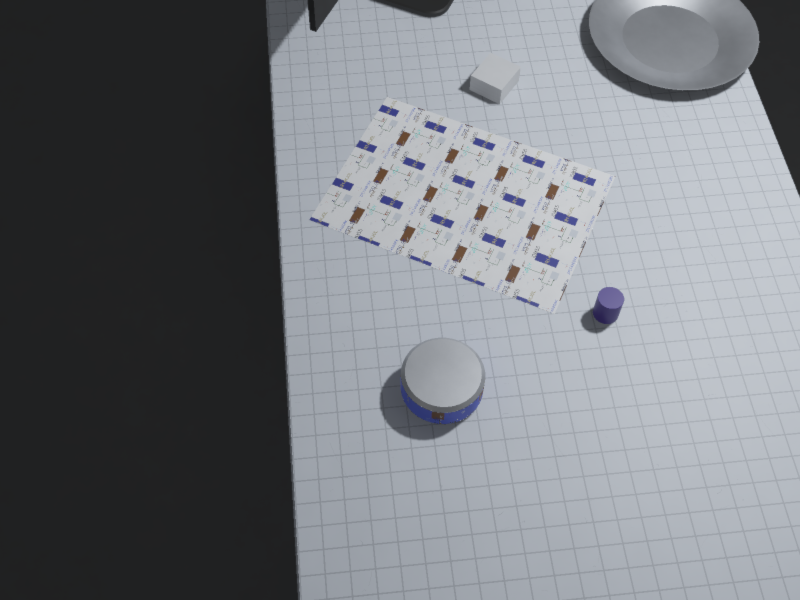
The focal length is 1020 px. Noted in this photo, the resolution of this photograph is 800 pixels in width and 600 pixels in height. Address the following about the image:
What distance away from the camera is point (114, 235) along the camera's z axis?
7.139 feet

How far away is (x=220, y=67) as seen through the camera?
2.444 meters

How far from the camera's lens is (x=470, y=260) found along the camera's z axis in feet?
3.717

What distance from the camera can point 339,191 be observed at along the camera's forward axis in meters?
1.183

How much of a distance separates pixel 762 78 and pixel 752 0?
0.274m

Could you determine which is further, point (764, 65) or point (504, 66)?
point (764, 65)

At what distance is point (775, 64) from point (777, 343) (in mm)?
1606

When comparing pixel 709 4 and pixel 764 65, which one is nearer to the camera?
pixel 709 4

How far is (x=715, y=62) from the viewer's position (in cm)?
129.3

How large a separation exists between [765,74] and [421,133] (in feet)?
5.019

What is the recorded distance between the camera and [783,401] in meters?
1.044

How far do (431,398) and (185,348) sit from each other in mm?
1126

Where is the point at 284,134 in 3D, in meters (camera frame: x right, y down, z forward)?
(-0.139, -0.200, 1.229)

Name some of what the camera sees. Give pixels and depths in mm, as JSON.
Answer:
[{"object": "plate", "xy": [676, 40], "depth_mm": 1317}, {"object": "can", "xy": [442, 380], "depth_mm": 1013}]

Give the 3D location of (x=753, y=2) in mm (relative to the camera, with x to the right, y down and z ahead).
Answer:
(899, -756, 2589)

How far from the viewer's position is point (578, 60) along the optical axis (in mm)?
1301

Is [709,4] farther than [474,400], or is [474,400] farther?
[709,4]

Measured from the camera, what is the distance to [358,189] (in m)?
1.185
